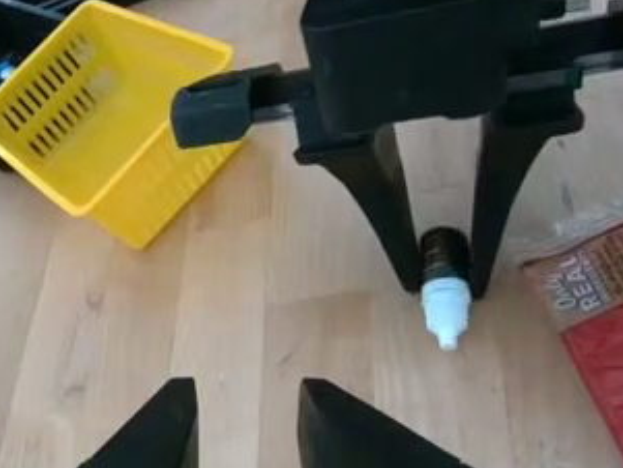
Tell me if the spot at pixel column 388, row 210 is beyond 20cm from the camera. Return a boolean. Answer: True
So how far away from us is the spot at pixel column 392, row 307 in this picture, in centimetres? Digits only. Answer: 28.8
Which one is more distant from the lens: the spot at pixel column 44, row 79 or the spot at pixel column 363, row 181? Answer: spot at pixel column 44, row 79
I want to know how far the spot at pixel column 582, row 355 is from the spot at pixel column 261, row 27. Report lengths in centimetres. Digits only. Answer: 28.2
